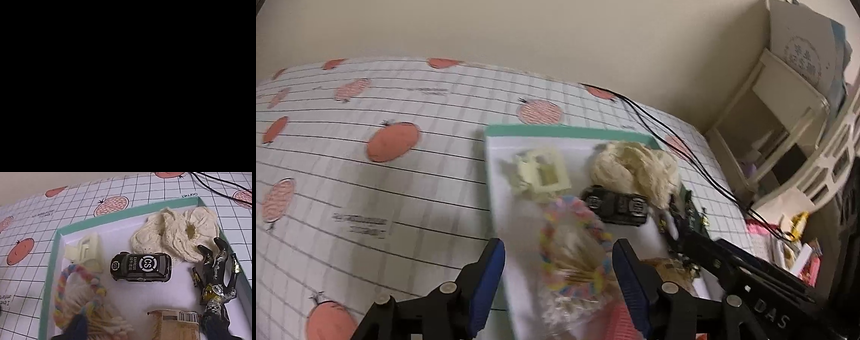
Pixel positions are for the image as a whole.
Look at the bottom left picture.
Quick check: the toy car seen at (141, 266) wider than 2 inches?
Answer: No.
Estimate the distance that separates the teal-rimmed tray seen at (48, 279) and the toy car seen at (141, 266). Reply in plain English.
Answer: The teal-rimmed tray seen at (48, 279) and the toy car seen at (141, 266) sit about 5.0 inches from each other.
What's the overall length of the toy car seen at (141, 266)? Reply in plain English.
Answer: In the real world, the longest dimension of the toy car seen at (141, 266) is about 2.9 inches.
